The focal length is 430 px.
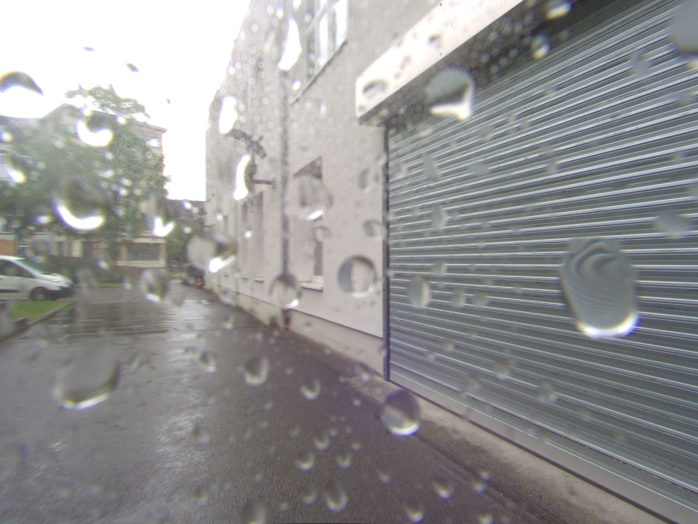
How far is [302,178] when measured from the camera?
926cm

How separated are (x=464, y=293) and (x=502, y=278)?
1.70 ft

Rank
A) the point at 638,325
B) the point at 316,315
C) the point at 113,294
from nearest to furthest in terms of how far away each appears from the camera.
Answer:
the point at 638,325 → the point at 316,315 → the point at 113,294

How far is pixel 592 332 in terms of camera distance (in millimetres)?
3070

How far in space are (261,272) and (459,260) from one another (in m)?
8.73

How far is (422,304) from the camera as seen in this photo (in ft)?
15.8

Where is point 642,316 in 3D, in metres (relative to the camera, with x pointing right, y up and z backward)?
(1.80, -0.32, -2.74)

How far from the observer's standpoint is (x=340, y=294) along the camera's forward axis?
6920 mm

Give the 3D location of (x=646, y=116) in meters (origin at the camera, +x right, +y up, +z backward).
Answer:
(1.81, 0.85, -2.75)

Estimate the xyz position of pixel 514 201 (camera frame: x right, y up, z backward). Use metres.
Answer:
(1.36, 0.47, -3.64)

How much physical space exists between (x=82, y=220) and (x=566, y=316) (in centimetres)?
3535

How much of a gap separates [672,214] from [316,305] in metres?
5.96

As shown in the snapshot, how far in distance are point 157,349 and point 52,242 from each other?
61554 millimetres

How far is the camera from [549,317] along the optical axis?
338 centimetres

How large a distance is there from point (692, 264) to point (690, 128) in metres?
0.72

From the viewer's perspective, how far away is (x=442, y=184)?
4.49 meters

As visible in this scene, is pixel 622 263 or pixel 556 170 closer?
pixel 622 263

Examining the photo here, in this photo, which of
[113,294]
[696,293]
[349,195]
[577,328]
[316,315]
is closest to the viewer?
[696,293]

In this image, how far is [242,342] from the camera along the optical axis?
8.30 m

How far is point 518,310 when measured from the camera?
3672 millimetres

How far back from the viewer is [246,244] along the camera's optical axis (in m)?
14.0

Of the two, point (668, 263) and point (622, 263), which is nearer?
point (668, 263)
